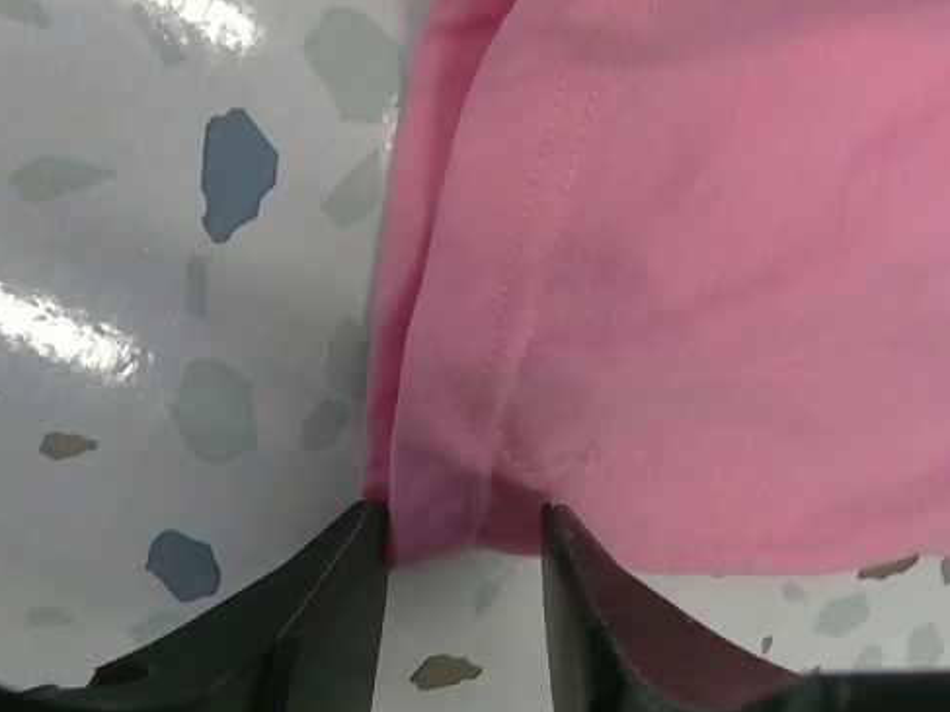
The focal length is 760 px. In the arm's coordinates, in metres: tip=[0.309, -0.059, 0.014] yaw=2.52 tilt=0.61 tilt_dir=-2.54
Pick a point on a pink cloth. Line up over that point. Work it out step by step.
Pink cloth: at (750, 260)
Where the gripper would land: (459, 514)
Gap right in the image: about 0.057 m
Gap up in the image: about 0.049 m
Image right, in the arm's axes = (cos(yaw), sin(yaw)) = (cos(2.52), sin(2.52)) = (-0.813, 0.582)
Image up, in the arm's axes = (-sin(yaw), cos(yaw)) = (-0.582, -0.813)
Move = gap right * image right + gap up * image up = 0.057 * (-0.813, 0.582) + 0.049 * (-0.582, -0.813) = (-0.075, -0.007) m
Target = tip + move = (0.309, -0.059) + (-0.075, -0.007) = (0.234, -0.066) m
Distance to move = sqrt((-0.075)^2 + (-0.007)^2) = 0.075 m
Lined up before moving (within 0.02 m)? 0.075 >= 0.02, so no
